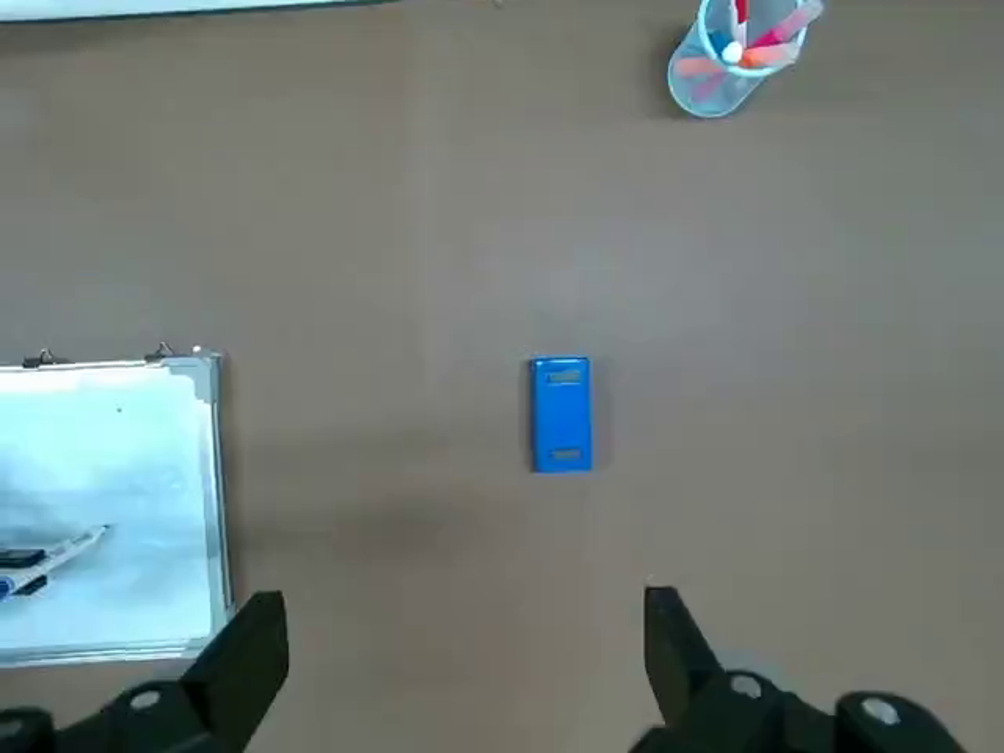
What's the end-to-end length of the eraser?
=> 10.9 cm.
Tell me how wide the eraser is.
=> 5.7 cm.
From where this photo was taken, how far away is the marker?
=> 56.9 cm.
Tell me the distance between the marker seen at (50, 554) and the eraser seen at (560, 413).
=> 49.9 cm.
